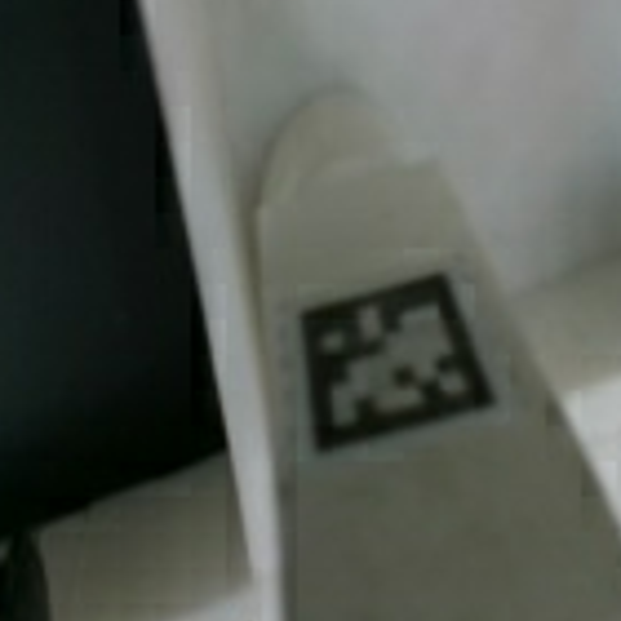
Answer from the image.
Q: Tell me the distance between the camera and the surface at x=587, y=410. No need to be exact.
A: Roughly 13 centimeters from the viewpoint.
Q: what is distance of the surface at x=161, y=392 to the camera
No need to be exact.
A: About 15 centimeters.
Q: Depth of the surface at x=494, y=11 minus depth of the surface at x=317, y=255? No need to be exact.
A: Just about 4 centimeters.
